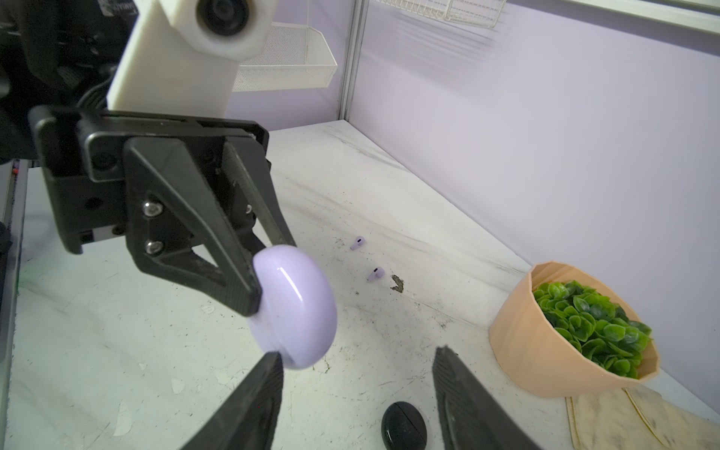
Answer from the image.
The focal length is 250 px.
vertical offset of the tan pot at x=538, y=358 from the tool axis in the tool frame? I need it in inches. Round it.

Move the gripper 7 in down.

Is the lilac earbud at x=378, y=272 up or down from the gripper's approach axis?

Shift down.

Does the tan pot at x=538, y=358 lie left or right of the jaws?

Right for the tan pot at x=538, y=358.

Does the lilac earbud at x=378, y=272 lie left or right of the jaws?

Right for the lilac earbud at x=378, y=272.

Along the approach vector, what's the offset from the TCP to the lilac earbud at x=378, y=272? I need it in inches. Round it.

Roughly 11 in ahead of the tips.

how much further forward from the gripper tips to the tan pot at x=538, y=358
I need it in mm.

About 128 mm along the axis.

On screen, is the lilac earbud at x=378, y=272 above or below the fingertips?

The lilac earbud at x=378, y=272 appears above the fingertips in the picture.

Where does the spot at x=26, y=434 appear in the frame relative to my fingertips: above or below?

In the frame, the spot at x=26, y=434 is below the fingertips.

